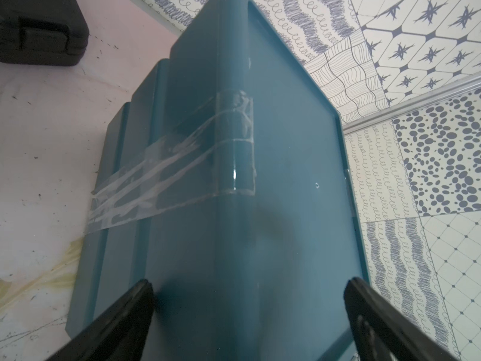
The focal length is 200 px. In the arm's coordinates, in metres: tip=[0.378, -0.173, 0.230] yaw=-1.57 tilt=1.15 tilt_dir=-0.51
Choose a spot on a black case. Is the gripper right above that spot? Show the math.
Black case: at (26, 32)
Spot straight below the gripper: (108, 285)
Offset right in the image ~ -0.132 m
Offset up in the image ~ 0.187 m
Image right, in the arm's axes = (cos(yaw), sin(yaw)) = (cos(-1.57), sin(-1.57)) = (0.001, -1.000)
Image up, in the arm's axes = (-sin(yaw), cos(yaw)) = (1.000, 0.001)
Move = offset right * image right + offset up * image up = -0.132 * (0.001, -1.000) + 0.187 * (1.000, 0.001) = (0.187, 0.132) m
Goal = tip + move = (0.378, -0.173) + (0.187, 0.132) = (0.565, -0.041) m
Distance to move = sqrt(0.187**2 + 0.132**2) = 0.229 m
Lined up (within 0.02 m)? 0.229 >= 0.02, so no
